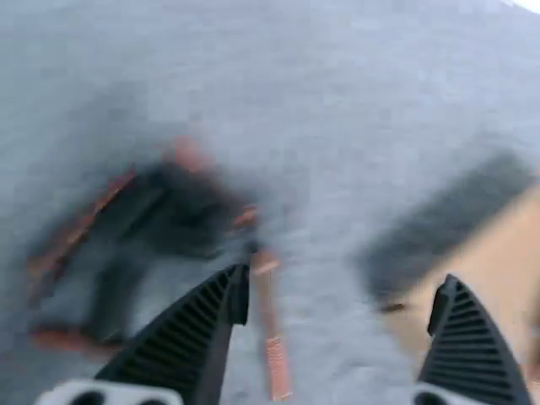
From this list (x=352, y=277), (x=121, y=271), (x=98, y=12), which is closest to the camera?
(x=121, y=271)

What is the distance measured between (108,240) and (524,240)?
0.251 m

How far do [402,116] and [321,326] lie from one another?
0.156 metres

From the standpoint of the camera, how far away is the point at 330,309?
0.210 metres

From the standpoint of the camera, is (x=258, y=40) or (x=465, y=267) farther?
(x=258, y=40)

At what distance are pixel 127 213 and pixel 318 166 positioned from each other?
4.56 inches

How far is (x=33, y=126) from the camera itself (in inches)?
8.56

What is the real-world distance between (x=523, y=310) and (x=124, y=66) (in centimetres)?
28.7

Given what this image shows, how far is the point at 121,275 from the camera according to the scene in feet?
0.644

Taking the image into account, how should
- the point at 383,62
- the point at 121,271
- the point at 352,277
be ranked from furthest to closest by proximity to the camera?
the point at 383,62, the point at 352,277, the point at 121,271

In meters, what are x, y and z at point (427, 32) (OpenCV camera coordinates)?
(0.117, -0.135, 0.304)

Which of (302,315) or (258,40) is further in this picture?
(258,40)

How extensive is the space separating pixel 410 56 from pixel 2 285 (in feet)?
0.980

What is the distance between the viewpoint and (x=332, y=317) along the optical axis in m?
0.208

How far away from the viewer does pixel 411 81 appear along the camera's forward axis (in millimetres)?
282

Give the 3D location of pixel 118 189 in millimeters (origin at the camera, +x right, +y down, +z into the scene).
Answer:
(-88, -7, 209)

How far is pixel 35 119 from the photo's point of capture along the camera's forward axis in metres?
0.220

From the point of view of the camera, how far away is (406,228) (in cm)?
23.6

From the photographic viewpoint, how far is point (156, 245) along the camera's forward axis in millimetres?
206

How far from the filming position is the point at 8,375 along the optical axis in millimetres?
172

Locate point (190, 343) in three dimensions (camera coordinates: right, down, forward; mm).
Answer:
(-21, 33, 91)

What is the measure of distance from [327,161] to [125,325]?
0.149m

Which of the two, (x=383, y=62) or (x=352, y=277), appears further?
(x=383, y=62)
